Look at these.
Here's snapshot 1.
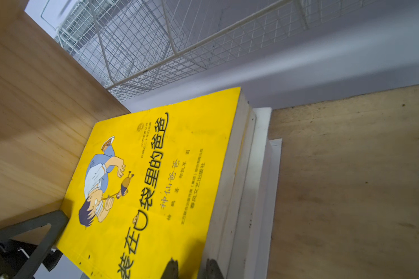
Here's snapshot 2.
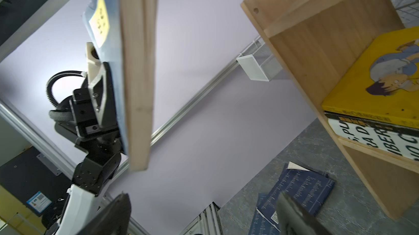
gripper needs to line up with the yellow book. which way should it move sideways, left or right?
right
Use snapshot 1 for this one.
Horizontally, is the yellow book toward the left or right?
left
